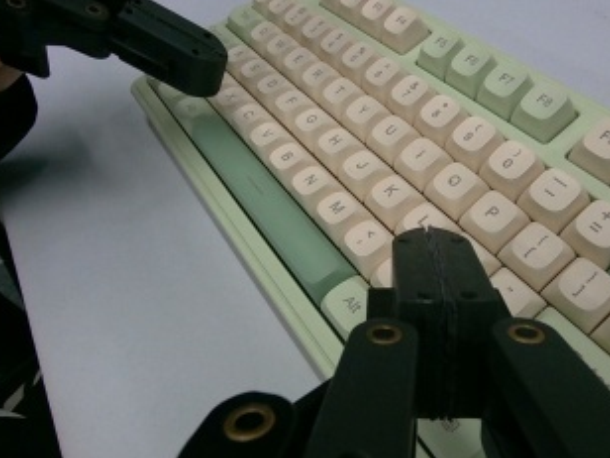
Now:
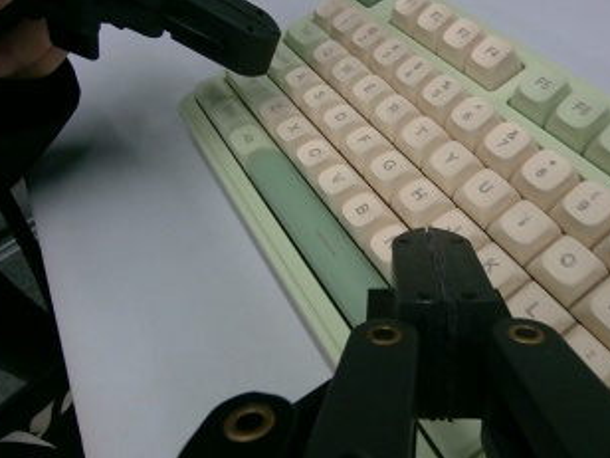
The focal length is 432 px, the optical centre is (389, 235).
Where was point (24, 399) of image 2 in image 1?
out of view
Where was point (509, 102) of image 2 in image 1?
[417, 62]
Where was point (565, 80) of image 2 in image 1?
[459, 37]
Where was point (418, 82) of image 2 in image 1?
[339, 50]
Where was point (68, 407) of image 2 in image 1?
[37, 383]
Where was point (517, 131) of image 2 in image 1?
[418, 83]
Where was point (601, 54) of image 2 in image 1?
[509, 26]
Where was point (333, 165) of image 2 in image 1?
[264, 124]
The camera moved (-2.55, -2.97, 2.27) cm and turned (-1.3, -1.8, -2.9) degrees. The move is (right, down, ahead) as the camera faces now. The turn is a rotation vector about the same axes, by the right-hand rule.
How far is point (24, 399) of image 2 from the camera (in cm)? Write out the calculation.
Same point in image 1: out of view, so can't triangulate
Depth ≈ 37.5 cm
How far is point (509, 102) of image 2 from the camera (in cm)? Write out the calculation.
Same point in image 1: (417, 62)
Lens distortion: small
Without the rotation = (417, 62) rotated by (1.3, 1.8, 2.9) degrees = (440, 52)
Shift in x = 440 - 509 = -69 px
Pixels from centre = 440 - 389 = 51 px
Depth = (focal length * move right - pixels from centre * move ahead) / shift = (432 * (-2.55) - 51 * 2.27) / (-69) = (-1101.6 - 115.77) / (-69) = -1217.37 / (-69) = 17.6 cm
